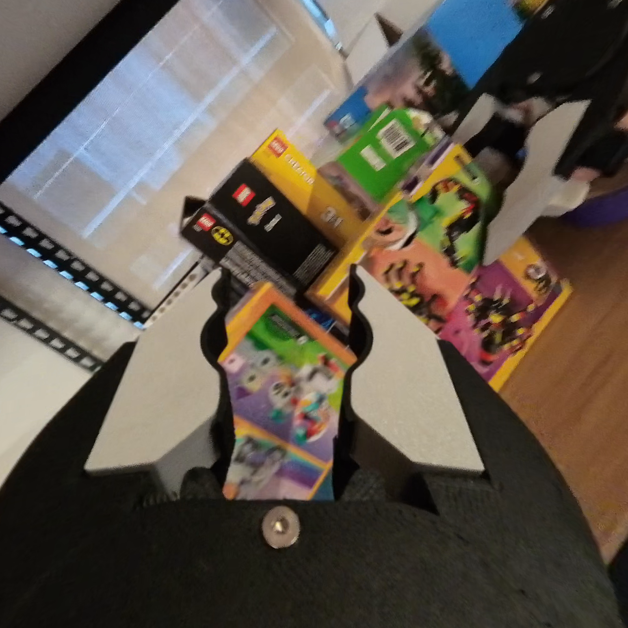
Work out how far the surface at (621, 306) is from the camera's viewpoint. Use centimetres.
24 cm
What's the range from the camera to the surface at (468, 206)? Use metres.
0.23 m
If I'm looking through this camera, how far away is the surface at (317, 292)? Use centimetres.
21 cm
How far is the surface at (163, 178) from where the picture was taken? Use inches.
24 in
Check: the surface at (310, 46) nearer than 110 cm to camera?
yes
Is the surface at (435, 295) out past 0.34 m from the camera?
no
